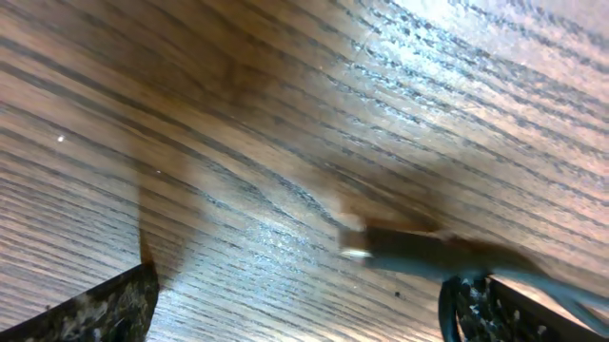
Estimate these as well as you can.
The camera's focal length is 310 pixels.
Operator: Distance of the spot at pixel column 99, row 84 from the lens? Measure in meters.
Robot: 0.066 meters
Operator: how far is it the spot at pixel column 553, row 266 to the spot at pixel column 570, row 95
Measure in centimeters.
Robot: 5.4 centimeters
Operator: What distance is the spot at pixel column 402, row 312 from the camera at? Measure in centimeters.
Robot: 10.1 centimeters
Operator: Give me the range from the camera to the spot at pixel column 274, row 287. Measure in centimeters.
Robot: 9.4 centimeters
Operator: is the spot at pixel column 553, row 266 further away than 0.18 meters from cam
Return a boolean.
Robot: False
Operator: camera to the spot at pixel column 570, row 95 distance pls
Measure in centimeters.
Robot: 6.9 centimeters
